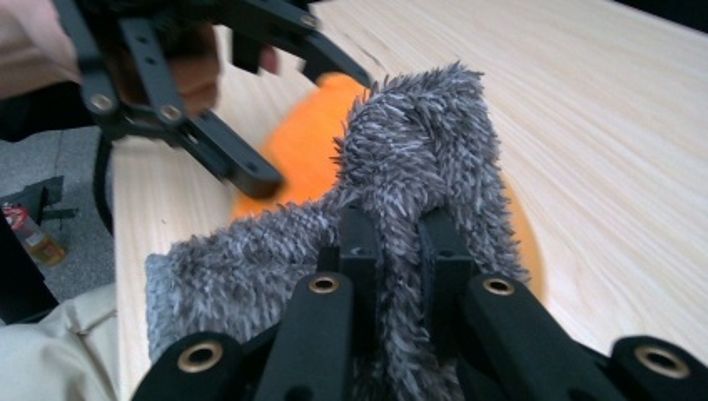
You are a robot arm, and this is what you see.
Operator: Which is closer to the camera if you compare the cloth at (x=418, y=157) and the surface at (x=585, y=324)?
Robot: The cloth at (x=418, y=157).
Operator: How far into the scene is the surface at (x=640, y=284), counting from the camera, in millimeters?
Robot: 201 millimeters.
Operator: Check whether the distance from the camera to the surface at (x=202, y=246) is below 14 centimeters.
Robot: Yes.
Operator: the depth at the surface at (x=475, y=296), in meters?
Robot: 0.066 meters.
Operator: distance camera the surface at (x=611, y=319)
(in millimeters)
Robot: 189 millimeters.
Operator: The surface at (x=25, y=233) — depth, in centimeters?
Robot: 95.6 centimeters.
